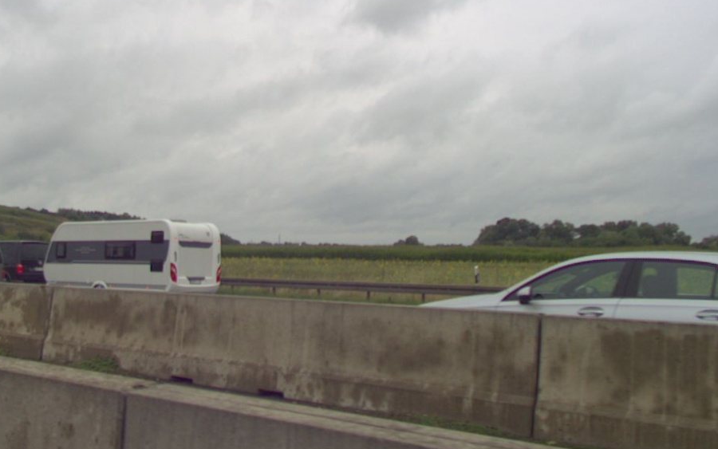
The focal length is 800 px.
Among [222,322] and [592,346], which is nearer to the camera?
[592,346]

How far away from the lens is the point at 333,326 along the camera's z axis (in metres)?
7.11

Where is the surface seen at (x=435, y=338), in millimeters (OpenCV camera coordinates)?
(587, 889, 6576)

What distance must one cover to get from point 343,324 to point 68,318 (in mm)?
3864

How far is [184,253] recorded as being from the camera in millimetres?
22191

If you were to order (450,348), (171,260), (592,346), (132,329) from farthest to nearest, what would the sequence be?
1. (171,260)
2. (132,329)
3. (450,348)
4. (592,346)

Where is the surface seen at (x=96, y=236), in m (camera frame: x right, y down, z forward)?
(-8.22, 0.36, 24.05)

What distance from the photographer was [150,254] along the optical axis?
82.9ft

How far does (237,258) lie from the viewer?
948 inches

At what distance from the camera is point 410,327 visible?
6.74 m

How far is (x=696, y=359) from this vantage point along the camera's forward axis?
5682 millimetres

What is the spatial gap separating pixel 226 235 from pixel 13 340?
14.4m

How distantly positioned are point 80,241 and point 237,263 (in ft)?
17.2

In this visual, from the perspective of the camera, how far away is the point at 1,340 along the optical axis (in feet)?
31.7

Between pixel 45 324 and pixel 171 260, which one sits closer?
pixel 45 324

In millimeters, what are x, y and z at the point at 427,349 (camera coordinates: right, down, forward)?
(527, 984, 6627)

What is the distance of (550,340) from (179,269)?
18318 millimetres

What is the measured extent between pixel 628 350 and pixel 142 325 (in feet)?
15.9

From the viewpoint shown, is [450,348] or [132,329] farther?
[132,329]

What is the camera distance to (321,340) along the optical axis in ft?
23.4

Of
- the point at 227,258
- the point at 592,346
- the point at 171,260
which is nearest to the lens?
the point at 592,346

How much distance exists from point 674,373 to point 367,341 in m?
2.36

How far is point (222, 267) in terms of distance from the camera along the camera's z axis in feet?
77.2
